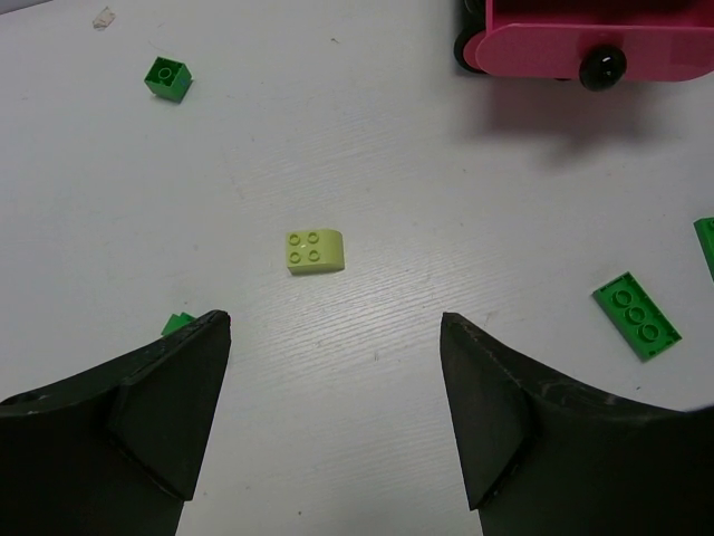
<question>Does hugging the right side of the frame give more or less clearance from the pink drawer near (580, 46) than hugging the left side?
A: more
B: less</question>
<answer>B: less</answer>
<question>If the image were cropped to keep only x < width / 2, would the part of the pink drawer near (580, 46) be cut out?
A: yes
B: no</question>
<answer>A: yes</answer>
